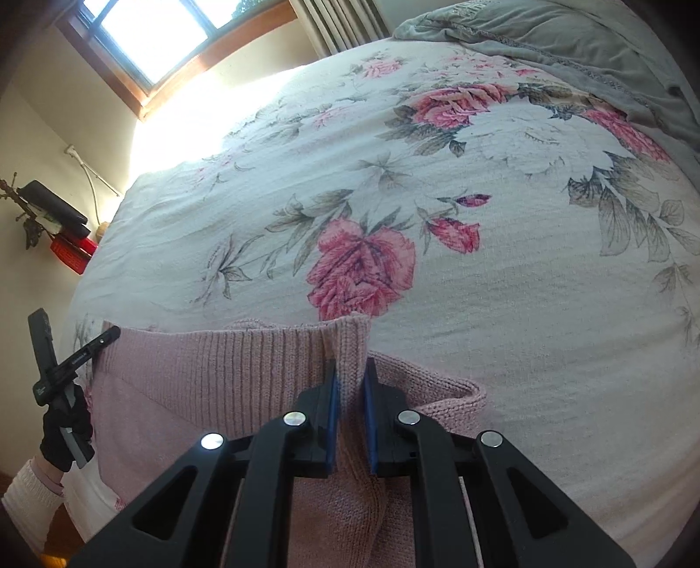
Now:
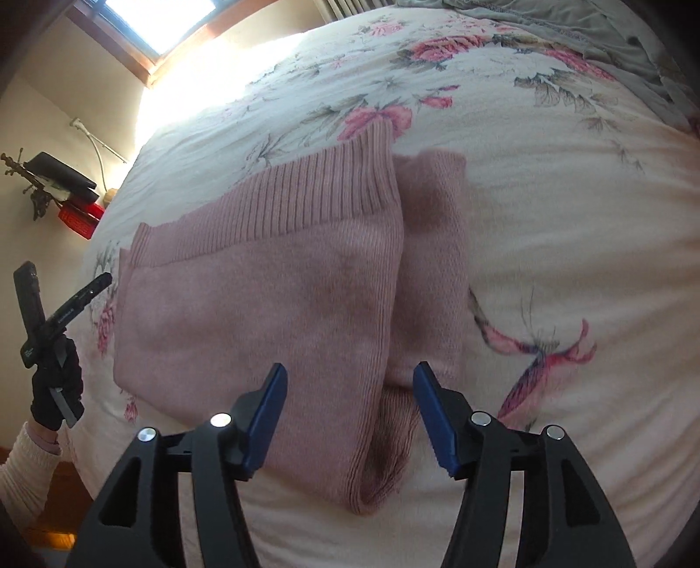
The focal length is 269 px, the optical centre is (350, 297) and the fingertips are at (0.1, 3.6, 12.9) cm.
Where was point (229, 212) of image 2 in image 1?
[182, 369]
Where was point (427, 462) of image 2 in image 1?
out of view
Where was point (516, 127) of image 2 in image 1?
[573, 307]
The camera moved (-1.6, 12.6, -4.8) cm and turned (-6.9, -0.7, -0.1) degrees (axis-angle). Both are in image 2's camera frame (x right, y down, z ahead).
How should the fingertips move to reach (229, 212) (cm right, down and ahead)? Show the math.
In image 1: (182, 369)
Lens distortion: too large to triangulate
Estimated depth: about 24.6 cm
Right of the camera: about -12.3 cm
Down from the camera: about -8.7 cm
From the fingertips = (right, down, depth) - fingertips = (-12.3, -8.7, 24.6) - (0.1, 3.6, 12.9) = (-12.4, -12.3, 11.7) cm
Between the fingers? no
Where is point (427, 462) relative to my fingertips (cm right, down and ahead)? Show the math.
In image 1: out of view, so can't triangulate
Estimated depth: about 14.2 cm
Right of the camera: about 4.9 cm
Down from the camera: about 10.5 cm
From the fingertips = (right, down, depth) - fingertips = (4.9, 10.5, 14.2) - (0.1, 3.6, 12.9) = (4.8, 6.9, 1.3) cm
Between the fingers? no
